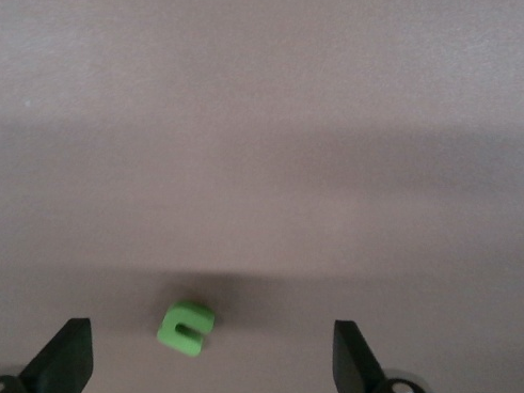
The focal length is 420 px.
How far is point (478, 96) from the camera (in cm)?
19.1
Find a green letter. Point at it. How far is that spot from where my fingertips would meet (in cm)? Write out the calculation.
Where the fingertips would meet: at (212, 343), depth ≈ 16.4 cm
Green letter: at (185, 327), depth ≈ 21.8 cm
Forward = object depth - fingertip depth = 21.8 - 16.4 = 5.4 cm
Right of the fingertips ≈ -1.8 cm
Down from the fingertips ≈ 1.2 cm
Distance = √(forward² + right² + down²) = √(5.4² + (-1.8)² + 1.2²) = 5.8 cm
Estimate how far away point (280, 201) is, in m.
0.204
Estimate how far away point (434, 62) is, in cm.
18.9
